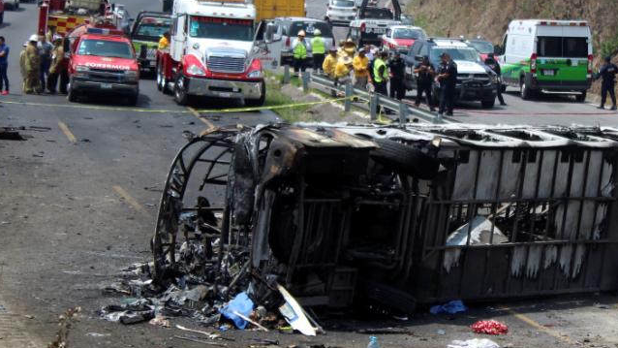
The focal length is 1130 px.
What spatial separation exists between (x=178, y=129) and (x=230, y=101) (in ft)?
16.7

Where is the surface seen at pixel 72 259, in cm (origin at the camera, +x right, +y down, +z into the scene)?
(-308, 110, 1487)

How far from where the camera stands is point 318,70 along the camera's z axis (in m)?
38.7

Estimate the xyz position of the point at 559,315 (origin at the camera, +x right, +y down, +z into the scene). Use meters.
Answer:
(3.04, 1.71, 13.62)

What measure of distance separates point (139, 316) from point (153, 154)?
11.4 meters

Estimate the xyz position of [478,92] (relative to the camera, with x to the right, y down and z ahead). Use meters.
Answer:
(4.87, -2.34, 32.21)

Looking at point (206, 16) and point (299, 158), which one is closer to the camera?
point (299, 158)

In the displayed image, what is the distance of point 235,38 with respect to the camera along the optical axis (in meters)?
31.8

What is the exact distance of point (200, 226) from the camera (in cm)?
1420

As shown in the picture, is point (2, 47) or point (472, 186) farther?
point (2, 47)

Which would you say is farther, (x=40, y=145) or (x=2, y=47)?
(x=2, y=47)

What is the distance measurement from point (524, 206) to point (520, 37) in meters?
22.6

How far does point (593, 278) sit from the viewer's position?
14543 mm

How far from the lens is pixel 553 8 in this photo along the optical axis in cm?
4523

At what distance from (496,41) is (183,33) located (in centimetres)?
2037

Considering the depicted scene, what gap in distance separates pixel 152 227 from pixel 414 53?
754 inches

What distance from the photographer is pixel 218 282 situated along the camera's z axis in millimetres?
12881

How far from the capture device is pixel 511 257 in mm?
13767

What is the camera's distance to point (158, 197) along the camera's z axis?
1929 centimetres

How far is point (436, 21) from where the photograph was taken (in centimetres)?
5711

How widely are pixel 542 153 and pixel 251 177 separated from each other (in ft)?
12.1

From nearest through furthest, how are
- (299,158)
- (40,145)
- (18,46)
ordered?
(299,158)
(40,145)
(18,46)

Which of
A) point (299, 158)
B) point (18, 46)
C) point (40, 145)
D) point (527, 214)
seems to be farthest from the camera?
point (18, 46)
